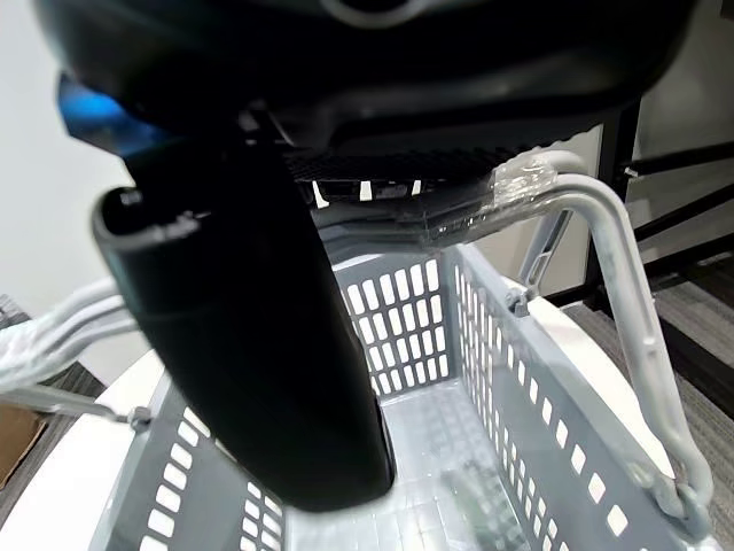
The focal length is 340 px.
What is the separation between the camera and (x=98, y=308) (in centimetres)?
11.2

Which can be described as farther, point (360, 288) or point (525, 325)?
point (360, 288)

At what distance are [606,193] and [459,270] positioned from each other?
232 millimetres

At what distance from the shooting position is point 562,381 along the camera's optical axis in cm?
18.4

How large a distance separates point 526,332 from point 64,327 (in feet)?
0.745

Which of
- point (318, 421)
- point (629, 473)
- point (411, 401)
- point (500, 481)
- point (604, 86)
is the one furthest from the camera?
point (411, 401)

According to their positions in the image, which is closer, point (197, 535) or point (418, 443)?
point (197, 535)

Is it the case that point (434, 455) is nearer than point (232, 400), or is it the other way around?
point (232, 400)

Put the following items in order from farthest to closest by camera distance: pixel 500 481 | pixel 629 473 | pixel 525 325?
pixel 500 481
pixel 525 325
pixel 629 473

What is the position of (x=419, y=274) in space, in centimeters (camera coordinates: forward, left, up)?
(35.2, -5.4, 1.2)

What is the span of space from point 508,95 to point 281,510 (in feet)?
1.353

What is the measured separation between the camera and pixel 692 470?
0.108m

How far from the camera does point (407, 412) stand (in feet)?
1.380

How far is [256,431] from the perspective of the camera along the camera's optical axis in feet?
0.218

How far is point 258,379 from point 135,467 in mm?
226

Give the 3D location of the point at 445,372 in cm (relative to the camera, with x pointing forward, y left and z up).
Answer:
(42.6, -9.8, -10.6)

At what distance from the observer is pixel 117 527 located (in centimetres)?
19.5

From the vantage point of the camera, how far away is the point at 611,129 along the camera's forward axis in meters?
0.668

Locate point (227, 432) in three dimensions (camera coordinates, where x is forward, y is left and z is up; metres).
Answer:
(0.066, 0.027, -0.028)

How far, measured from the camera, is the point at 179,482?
0.244 meters

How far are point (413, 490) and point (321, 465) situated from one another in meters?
0.330

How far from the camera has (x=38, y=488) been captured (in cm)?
48.2

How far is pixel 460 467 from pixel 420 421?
0.068 meters
